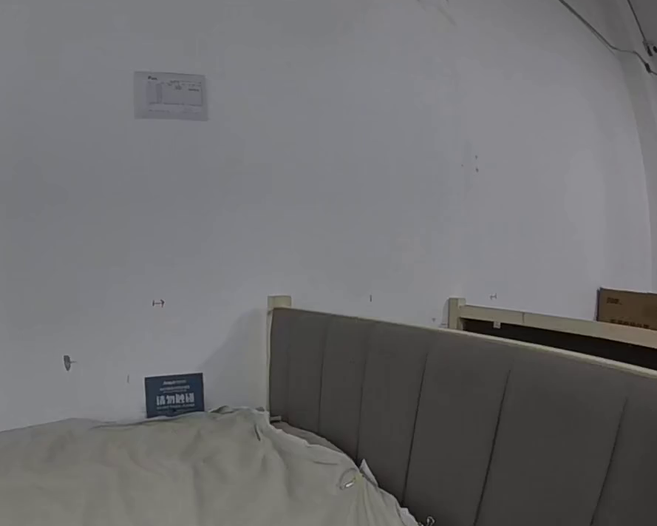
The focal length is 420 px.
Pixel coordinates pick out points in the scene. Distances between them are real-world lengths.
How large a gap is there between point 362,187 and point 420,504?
3.709ft

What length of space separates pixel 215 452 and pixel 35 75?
116.5cm

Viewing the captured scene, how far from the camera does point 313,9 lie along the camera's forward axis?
1.50 meters

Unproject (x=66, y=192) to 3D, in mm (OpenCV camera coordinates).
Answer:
(-697, -229, 1003)

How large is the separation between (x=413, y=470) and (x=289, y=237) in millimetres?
886

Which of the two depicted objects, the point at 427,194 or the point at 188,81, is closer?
the point at 188,81

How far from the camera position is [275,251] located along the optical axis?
52.40 inches

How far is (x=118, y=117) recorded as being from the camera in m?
1.10

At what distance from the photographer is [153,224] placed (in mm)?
1131

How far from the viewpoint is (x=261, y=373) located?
1284mm

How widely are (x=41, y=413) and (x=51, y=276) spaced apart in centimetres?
39.9

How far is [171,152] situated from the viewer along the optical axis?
117.4cm

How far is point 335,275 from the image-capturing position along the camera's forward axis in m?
1.45

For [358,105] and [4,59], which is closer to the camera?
[4,59]

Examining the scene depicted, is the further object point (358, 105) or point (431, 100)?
point (431, 100)

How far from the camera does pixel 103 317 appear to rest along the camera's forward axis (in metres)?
1.04

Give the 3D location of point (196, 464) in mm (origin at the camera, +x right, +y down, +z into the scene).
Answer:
(-246, 396, 730)

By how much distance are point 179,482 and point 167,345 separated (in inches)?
21.66

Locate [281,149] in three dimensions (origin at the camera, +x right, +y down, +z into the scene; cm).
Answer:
(-13.6, -37.3, 136.7)

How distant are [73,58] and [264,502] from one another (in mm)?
1285

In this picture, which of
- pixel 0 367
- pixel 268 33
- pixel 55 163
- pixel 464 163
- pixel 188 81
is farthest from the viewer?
pixel 464 163

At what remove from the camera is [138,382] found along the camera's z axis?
107.4 cm

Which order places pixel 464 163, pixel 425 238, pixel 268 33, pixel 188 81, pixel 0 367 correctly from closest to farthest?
1. pixel 0 367
2. pixel 188 81
3. pixel 268 33
4. pixel 425 238
5. pixel 464 163
